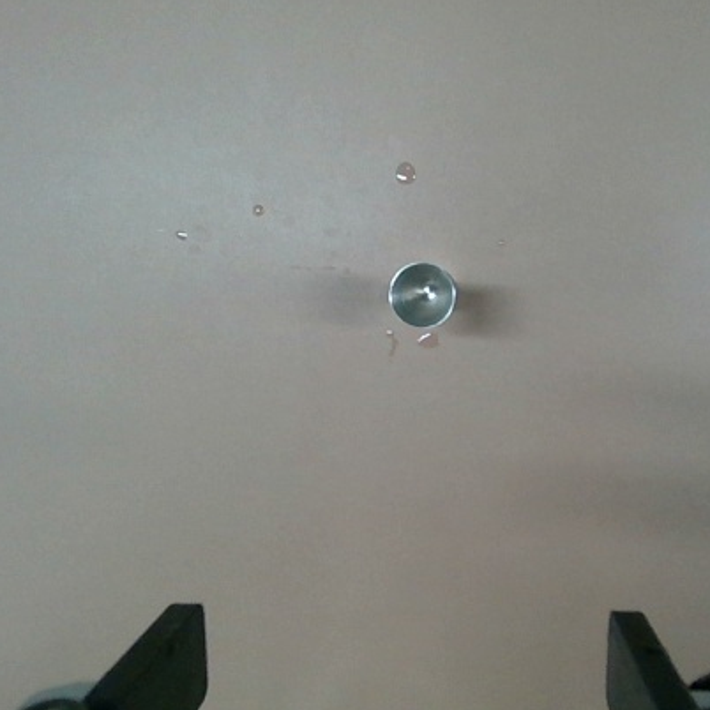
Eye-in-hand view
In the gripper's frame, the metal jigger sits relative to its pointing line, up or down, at 0.091 m up.
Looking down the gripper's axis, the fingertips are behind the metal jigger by 0.401 m.
